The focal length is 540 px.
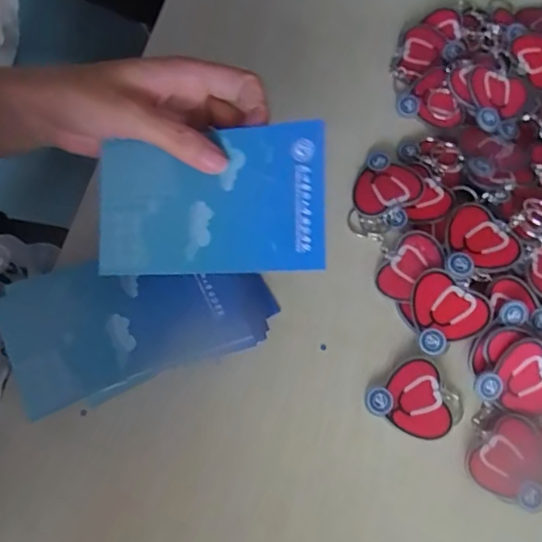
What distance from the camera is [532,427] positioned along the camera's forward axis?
1.139ft

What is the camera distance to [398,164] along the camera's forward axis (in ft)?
1.327

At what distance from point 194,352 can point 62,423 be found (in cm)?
8.8

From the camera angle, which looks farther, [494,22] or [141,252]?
[494,22]

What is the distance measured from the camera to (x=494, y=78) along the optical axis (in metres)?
0.418

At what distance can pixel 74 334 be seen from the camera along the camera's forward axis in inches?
12.82

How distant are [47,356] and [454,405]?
0.257m

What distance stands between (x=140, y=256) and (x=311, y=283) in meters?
0.123

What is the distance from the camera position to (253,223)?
0.950 ft

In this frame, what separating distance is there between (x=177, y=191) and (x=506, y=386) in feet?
0.795

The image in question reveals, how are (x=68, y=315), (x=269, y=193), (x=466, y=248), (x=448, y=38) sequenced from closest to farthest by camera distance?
(x=269, y=193) → (x=68, y=315) → (x=466, y=248) → (x=448, y=38)

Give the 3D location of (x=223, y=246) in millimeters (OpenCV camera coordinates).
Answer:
(-26, -14, 295)

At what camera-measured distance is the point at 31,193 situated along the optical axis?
0.710 m

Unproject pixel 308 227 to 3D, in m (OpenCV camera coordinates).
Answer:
(0.020, -0.023, 0.282)

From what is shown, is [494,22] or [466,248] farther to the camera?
[494,22]

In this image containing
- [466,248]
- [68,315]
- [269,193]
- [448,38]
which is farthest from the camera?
[448,38]

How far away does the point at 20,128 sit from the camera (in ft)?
1.079

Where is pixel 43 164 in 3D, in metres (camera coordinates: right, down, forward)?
(-0.300, -0.141, 0.706)

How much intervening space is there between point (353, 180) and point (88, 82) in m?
0.203

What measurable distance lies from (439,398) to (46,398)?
242 millimetres

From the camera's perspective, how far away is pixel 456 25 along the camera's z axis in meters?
0.441

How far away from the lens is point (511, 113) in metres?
0.415

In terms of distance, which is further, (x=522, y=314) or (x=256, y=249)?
(x=522, y=314)
